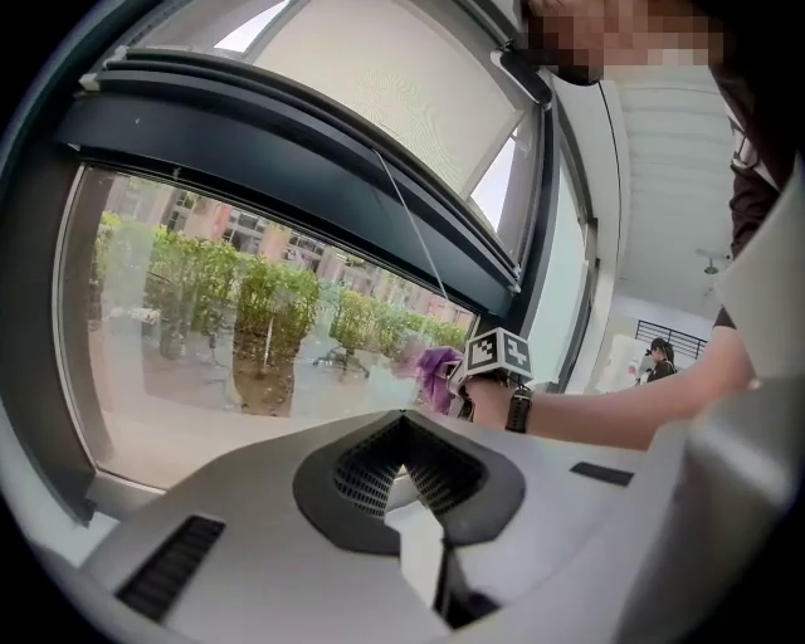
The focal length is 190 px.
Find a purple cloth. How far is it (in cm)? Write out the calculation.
Pixel: (434, 388)
Endpoints: (428, 402), (442, 347)
Apparent size = sqrt((442 - 428)**2 + (402 - 347)**2) = 57 px
True size ~ 12.7 cm
Distance = focal length * true size / apparent size = 190 * 12.7 / 57 = 42.3 cm
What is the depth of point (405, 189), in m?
0.20
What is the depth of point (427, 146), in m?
0.46
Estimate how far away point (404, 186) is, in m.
0.19
